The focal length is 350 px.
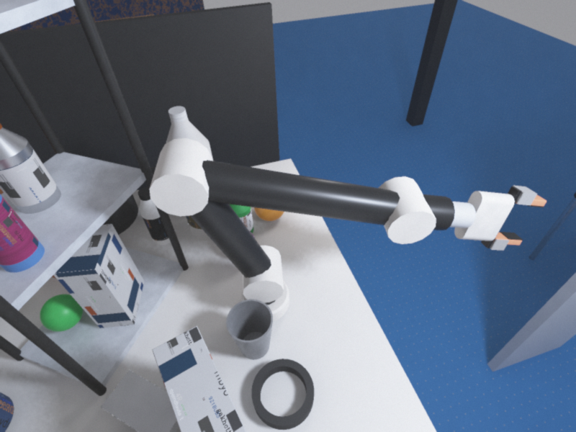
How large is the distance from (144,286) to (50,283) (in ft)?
0.70

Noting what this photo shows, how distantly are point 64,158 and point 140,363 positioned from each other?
15.14 inches

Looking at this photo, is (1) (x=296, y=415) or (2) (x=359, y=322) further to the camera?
(2) (x=359, y=322)

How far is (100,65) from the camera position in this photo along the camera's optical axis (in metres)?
0.44

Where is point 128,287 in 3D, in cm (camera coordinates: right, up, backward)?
(-29.6, -13.3, -64.3)

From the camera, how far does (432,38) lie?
7.633ft

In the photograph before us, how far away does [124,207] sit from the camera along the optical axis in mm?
821

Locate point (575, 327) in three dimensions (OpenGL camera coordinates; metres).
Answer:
(1.101, -0.426, -1.326)

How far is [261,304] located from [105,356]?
0.30 meters

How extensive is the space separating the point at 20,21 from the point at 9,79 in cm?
65.7

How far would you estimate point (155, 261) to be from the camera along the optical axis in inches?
29.94

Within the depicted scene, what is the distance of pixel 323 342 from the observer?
0.64 meters

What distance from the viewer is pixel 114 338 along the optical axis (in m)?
0.64

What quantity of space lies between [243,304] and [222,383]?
20.1 centimetres

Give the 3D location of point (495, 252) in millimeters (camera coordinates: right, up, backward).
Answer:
(1124, -197, -1874)

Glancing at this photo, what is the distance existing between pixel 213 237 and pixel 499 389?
1.46m

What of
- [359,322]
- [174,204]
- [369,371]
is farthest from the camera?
[359,322]

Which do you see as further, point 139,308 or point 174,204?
point 139,308

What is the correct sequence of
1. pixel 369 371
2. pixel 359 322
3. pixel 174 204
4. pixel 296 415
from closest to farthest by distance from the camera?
pixel 174 204
pixel 296 415
pixel 369 371
pixel 359 322

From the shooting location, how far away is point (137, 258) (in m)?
0.77

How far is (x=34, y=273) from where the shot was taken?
0.43m

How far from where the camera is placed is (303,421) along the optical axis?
1.794 feet
